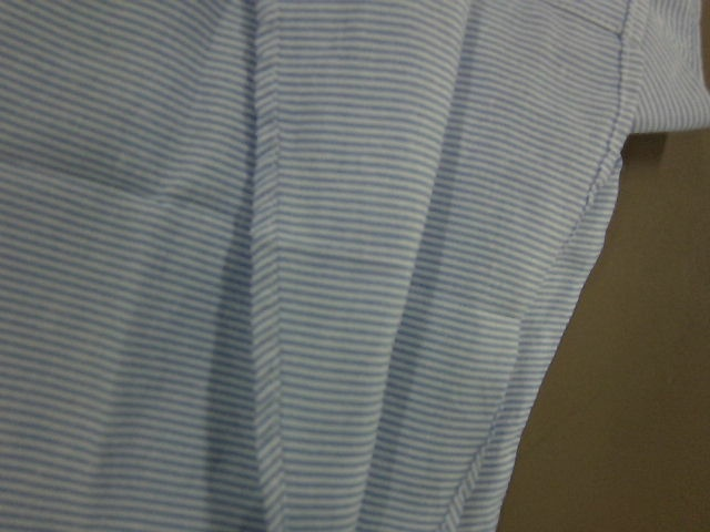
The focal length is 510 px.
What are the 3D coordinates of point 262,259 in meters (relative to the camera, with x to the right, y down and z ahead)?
(-0.025, -0.001, 0.138)

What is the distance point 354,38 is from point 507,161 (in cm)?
6.0

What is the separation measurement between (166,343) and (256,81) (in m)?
0.075

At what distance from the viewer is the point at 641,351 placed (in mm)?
197

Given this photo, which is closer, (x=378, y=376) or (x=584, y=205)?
(x=378, y=376)

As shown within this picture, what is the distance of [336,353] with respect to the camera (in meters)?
0.139

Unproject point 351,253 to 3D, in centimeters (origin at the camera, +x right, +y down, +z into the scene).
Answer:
(-0.1, -0.3, 14.1)

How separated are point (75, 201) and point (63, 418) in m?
0.053

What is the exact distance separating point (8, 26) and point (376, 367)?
127mm

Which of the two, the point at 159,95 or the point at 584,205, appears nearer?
the point at 159,95

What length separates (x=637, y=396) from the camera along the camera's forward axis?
0.642 feet

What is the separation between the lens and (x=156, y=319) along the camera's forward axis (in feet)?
0.441

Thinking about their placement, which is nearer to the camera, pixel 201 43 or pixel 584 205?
pixel 201 43

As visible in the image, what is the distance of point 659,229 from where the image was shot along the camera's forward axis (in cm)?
20.1

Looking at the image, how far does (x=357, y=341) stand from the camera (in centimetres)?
14.1

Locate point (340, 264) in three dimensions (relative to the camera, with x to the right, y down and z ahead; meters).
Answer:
(-0.004, 0.000, 0.140)

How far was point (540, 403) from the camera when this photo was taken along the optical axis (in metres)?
0.183

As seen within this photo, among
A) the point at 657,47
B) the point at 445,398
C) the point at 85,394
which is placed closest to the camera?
the point at 85,394

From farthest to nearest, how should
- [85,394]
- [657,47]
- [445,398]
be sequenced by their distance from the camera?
[657,47], [445,398], [85,394]

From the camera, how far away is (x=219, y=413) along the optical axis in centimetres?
13.8

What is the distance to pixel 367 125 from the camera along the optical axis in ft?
0.468

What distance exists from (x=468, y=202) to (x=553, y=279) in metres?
0.048

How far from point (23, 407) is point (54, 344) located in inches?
0.63
